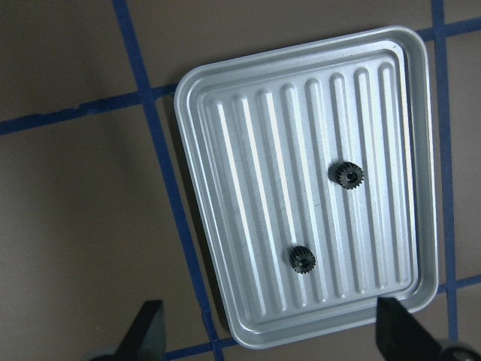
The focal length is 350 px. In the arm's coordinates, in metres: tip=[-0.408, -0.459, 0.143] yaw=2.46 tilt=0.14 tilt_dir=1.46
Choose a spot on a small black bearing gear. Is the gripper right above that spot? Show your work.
Small black bearing gear: at (301, 259)
Where the gripper would land: (243, 213)
Error right in the image ≈ 0.050 m
Error up in the image ≈ -0.041 m
Image right, in the arm's axes = (cos(yaw), sin(yaw)) = (cos(2.46), sin(2.46)) = (-0.777, 0.630)
Image up, in the arm's axes = (-sin(yaw), cos(yaw)) = (-0.630, -0.777)
Move = error right × image right + error up × image up = 0.050 × (-0.777, 0.630) + (-0.041) × (-0.630, -0.777) = (-0.013, 0.063) m
Target = tip + move = (-0.408, -0.459) + (-0.013, 0.063) = (-0.421, -0.396) m
Length of the move = √((-0.013)² + 0.063²) = 0.064 m
Lined up (within 0.02 m)? 0.064 ≥ 0.02, so no
